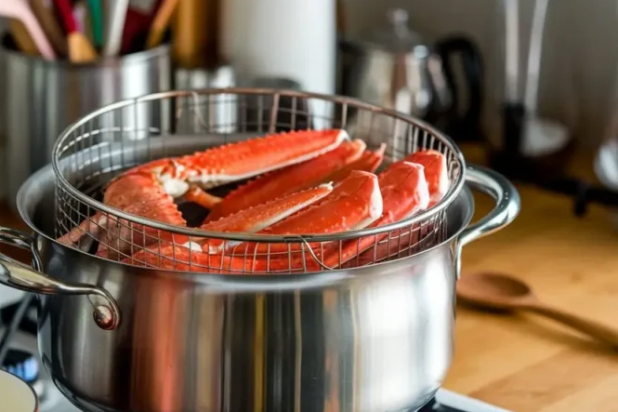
**How long is the steamer basket at x=226, y=125, as best you can tell? [centimeters] A rough figure will do. Say it as you would aloud.**
thirty centimetres

**What would the crab leg segment at x=188, y=179 measure tip to tip? [centimeters] A rough figure will do. Say it as you would aloud.**
twenty-one centimetres

**Quick check: width of the utensil holder at x=72, y=101? [centimeters] A rough figure will do. Say it as you would aloud.**
fifteen centimetres

**Which one is more distant from the lens: the stainless steel pot at x=240, y=331 or the utensil holder at x=72, y=101?**
the utensil holder

**how far away is the kettle at x=416, y=75 from the steamer basket at x=226, y=125
[centimeters] A rough figure will do. Say it as you would aloud.**
thirty-nine centimetres

**distance from camera to the steamer basket at x=226, y=125? [centimeters] A rough figure will do. Say it as you would aloud.**
one hundred fifty-one centimetres

